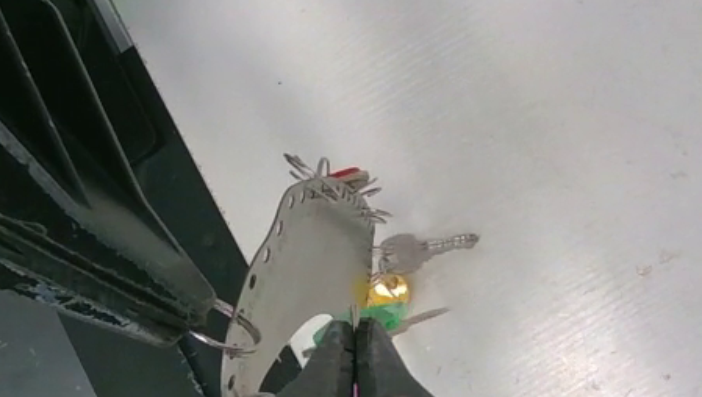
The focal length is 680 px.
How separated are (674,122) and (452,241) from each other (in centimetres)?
12.7

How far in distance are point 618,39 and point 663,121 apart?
0.158ft

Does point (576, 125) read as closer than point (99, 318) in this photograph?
No

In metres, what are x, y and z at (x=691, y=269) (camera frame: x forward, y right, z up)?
(0.332, 0.171, -0.036)

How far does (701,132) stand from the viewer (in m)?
0.338

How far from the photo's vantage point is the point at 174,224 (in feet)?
1.322

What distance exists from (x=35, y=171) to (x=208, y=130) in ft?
0.961

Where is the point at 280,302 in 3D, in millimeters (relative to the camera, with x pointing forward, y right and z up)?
(173, -18, -27)

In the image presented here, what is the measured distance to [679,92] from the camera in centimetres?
34.2

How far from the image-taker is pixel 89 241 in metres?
0.123

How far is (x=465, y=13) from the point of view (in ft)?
1.225

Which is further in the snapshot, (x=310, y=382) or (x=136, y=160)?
(x=136, y=160)

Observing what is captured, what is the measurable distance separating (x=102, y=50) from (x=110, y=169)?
0.297m

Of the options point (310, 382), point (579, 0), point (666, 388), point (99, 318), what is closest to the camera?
point (310, 382)

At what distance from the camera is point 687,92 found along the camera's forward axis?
34.2 centimetres

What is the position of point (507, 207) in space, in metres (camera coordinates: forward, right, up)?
(0.359, 0.083, -0.005)

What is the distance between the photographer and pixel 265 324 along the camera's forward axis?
6.57 inches

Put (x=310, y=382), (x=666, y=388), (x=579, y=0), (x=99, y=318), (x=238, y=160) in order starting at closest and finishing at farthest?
(x=310, y=382), (x=99, y=318), (x=666, y=388), (x=579, y=0), (x=238, y=160)

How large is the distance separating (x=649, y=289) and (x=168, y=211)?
27.2 cm

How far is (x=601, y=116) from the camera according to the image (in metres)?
0.351

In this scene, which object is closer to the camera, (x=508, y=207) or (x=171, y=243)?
(x=171, y=243)

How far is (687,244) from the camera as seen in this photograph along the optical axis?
1.096 feet
